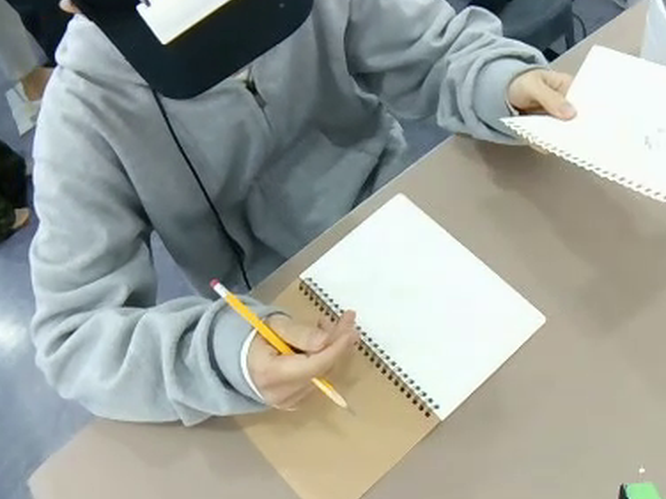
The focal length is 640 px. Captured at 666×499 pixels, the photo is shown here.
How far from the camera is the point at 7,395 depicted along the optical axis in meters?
1.683

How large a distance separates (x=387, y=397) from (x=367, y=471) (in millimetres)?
71

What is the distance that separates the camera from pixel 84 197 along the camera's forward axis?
1.955 ft

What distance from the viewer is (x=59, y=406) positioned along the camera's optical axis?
162.9cm

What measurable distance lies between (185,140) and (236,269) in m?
0.221

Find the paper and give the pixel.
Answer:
(656, 128)

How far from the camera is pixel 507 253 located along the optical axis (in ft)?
2.021

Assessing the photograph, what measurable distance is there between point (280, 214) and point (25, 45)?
172.4 cm

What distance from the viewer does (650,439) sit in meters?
0.500

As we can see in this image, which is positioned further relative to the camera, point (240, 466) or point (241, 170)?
point (241, 170)

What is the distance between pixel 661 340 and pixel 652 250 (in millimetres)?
97

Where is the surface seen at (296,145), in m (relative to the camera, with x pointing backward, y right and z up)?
(-0.733, -0.043, 0.120)

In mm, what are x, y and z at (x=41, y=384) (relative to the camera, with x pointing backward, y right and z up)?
(-1673, -837, -364)

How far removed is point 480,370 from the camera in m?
0.565

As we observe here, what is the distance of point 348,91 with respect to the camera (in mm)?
710

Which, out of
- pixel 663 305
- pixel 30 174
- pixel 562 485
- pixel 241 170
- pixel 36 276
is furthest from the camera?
pixel 30 174

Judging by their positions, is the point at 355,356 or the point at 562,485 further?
the point at 355,356

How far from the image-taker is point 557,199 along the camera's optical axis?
0.634m
